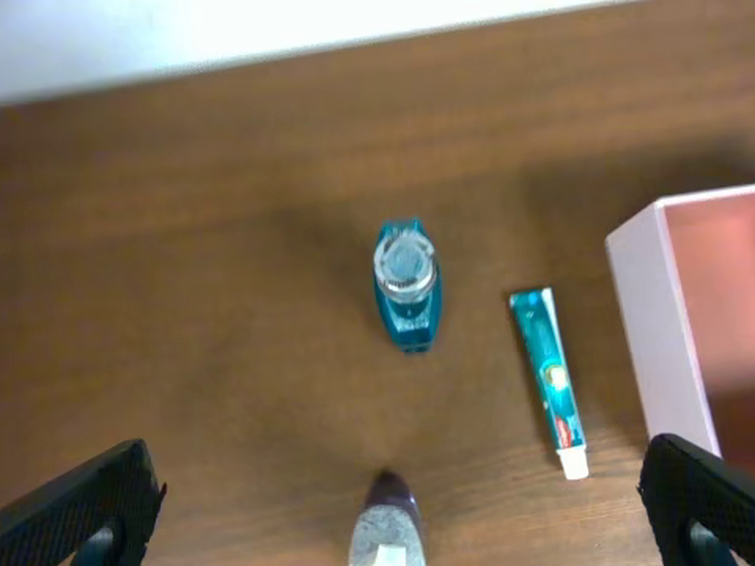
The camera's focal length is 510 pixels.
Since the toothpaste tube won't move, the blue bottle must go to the right in the image to meet it.
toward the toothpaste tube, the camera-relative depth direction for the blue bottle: farther
